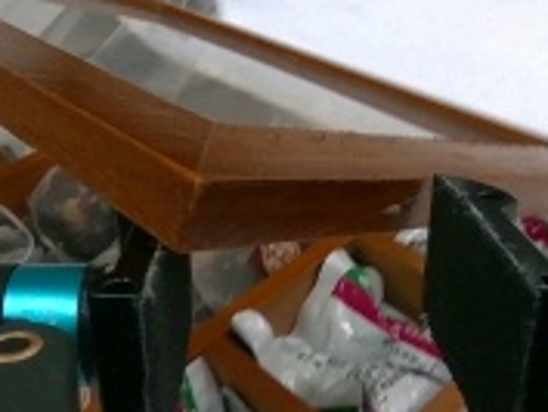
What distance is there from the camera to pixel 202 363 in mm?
181

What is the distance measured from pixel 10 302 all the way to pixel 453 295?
0.202ft

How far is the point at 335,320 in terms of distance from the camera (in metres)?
0.19

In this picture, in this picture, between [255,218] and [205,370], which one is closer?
[255,218]

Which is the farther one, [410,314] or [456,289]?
[410,314]

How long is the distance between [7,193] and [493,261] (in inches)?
8.58

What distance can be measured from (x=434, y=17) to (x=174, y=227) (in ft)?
1.38

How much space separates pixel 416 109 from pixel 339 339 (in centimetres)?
11.2

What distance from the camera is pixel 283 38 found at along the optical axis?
0.46 m

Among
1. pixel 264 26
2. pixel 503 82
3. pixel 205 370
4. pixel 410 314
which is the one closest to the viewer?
pixel 205 370

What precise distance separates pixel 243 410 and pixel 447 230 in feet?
0.30

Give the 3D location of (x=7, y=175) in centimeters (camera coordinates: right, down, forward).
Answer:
(-10.4, -1.2, 26.3)

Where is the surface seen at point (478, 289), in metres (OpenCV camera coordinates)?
(0.028, 0.011, 0.091)

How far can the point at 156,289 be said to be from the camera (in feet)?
0.28

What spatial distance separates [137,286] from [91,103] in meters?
0.04

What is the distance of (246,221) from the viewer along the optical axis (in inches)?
3.70

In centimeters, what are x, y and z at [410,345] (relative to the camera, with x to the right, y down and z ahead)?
(3.7, 3.8, 18.2)

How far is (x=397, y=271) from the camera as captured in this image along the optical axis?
0.676 ft

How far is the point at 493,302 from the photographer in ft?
0.29

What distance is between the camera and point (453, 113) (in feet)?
0.85

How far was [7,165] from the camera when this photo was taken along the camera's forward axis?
269mm

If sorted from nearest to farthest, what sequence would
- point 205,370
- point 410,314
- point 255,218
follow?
point 255,218 → point 205,370 → point 410,314

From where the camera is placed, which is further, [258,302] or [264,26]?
[264,26]
